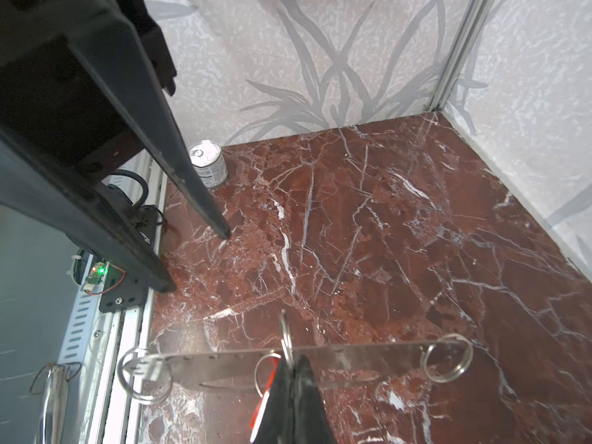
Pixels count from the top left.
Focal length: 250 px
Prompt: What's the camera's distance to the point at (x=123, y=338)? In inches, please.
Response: 14.9 inches.

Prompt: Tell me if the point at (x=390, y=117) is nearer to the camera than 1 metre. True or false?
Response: True.

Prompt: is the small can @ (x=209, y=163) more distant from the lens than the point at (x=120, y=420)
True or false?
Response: True.

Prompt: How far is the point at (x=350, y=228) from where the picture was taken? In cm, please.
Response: 48.3 centimetres.

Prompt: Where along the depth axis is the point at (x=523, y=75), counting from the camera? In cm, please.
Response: 50.3 centimetres.

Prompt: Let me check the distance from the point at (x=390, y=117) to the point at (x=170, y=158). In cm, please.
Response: 77.0 centimetres.

